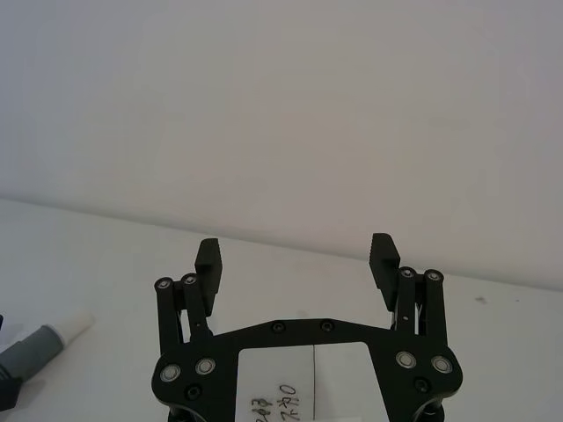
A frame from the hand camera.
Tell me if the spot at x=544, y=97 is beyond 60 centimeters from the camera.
No.

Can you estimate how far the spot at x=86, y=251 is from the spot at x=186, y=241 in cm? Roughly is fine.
11 centimeters.

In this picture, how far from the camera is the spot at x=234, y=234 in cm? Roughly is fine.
47 centimeters.

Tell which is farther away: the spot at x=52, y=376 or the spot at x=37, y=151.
The spot at x=37, y=151.

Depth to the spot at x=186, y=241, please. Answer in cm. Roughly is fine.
42 centimeters.

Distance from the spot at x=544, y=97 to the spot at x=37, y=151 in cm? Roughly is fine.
59 centimeters.

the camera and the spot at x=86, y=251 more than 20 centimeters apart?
Yes.

